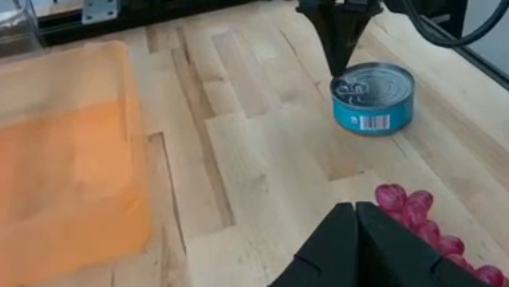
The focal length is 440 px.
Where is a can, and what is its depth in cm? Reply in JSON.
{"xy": [373, 89], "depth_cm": 43.9}
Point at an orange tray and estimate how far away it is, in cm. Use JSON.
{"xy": [15, 185], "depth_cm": 41.1}
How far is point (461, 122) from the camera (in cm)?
43.7
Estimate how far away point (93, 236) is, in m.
0.317
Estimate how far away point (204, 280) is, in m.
0.320
